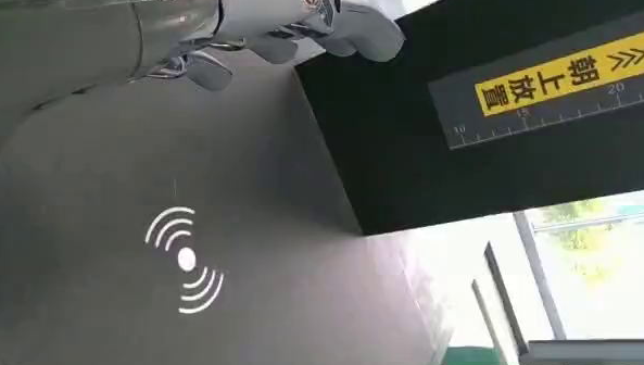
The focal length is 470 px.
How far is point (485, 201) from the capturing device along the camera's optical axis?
315 millimetres

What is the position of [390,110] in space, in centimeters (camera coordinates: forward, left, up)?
(32.3, -4.6, 5.0)

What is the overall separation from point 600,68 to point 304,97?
0.614 feet

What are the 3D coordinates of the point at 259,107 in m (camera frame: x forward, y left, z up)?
(0.302, 0.042, 0.050)

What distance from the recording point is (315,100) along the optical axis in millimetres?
349

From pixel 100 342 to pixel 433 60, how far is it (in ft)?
0.798

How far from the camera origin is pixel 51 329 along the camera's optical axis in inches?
6.49

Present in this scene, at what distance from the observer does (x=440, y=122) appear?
1.018 ft

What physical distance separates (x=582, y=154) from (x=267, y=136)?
18.9 cm

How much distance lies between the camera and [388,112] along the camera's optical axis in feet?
1.066

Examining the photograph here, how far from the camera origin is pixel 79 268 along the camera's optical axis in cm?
17.9

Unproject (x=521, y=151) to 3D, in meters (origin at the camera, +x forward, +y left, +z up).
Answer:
(0.294, -0.122, 0.019)

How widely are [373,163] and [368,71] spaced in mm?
67

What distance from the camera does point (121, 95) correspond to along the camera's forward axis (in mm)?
215

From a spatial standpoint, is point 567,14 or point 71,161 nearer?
point 71,161

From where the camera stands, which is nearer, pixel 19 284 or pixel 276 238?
pixel 19 284

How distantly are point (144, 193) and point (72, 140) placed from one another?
0.133 ft

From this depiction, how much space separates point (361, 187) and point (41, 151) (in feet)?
0.751

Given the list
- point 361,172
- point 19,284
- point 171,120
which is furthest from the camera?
point 361,172

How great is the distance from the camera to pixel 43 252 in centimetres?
16.9

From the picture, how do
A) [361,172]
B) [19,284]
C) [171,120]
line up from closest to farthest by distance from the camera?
[19,284], [171,120], [361,172]

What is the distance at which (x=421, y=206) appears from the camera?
0.339 meters
